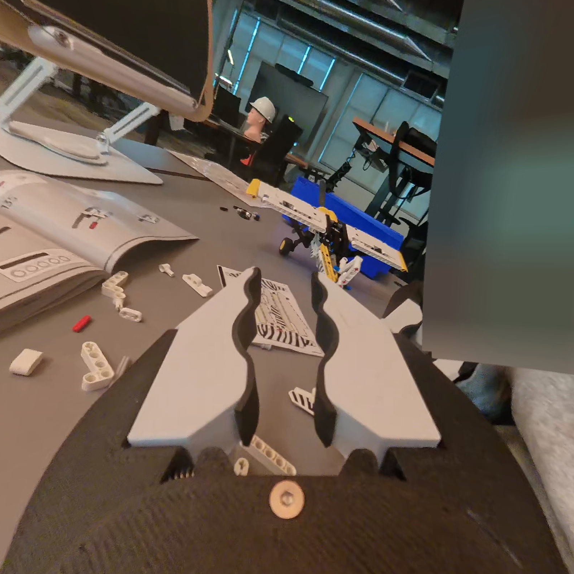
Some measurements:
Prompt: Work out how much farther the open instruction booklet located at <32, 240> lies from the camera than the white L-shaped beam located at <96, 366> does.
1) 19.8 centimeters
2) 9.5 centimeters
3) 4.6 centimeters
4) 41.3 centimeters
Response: 3

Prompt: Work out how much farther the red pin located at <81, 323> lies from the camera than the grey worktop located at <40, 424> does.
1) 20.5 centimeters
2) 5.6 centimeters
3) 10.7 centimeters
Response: 2

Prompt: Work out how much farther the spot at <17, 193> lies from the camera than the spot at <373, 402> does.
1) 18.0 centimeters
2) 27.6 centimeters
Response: 1

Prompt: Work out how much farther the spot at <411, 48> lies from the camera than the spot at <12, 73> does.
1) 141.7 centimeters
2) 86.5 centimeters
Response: 2

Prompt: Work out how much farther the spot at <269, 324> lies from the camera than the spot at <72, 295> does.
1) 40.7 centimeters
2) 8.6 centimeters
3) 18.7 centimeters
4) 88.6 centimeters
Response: 2

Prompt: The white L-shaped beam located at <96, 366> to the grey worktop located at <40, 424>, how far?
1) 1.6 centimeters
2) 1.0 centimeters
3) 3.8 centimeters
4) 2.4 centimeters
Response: 3

